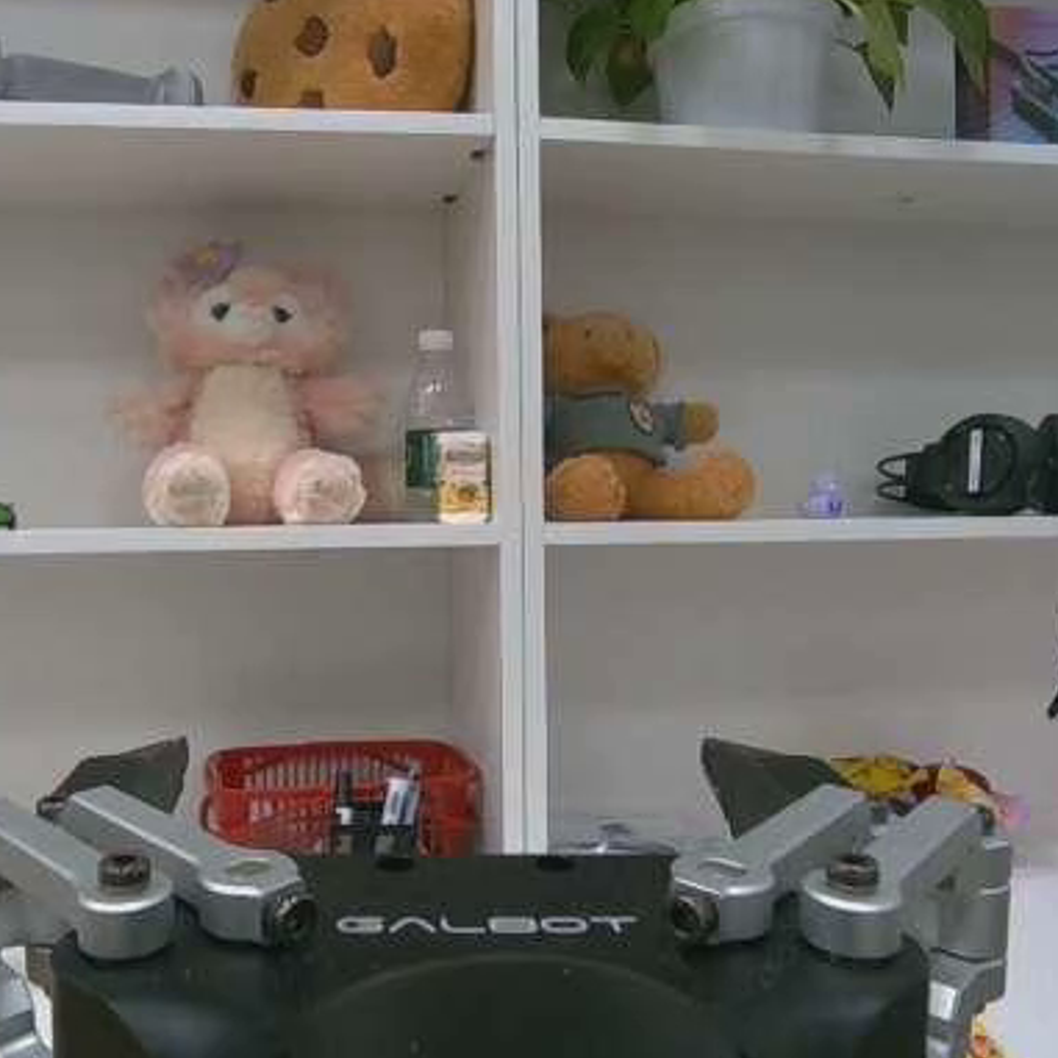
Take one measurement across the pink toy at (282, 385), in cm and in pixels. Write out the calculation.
Actual size ≈ 19.0 cm
Edge pixels: (162, 385), (367, 385)
Size in the image = 367 − 162 = 205 px
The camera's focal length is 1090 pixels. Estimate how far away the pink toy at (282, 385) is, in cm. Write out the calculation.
Distance = focal length × actual size ÷ size in the image = 1090 × 19.0 ÷ 205 = 101.0 cm
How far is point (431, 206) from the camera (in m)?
1.132
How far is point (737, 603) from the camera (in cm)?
119.7
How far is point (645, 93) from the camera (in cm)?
110.2
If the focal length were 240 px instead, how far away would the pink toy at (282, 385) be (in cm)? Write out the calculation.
Distance = focal length × actual size ÷ size in the image = 240 × 19.0 ÷ 205 = 22.2 cm
